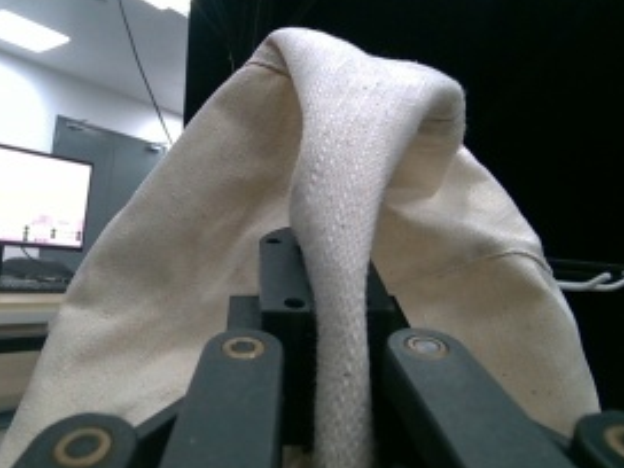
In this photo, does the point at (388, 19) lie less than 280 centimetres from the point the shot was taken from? Yes.
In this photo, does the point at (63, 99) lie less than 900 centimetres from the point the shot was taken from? Yes.
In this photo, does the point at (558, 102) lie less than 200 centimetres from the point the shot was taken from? Yes.
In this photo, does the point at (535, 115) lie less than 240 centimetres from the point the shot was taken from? Yes.
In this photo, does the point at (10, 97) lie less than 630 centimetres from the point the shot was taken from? Yes.
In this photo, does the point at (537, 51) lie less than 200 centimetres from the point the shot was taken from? Yes.
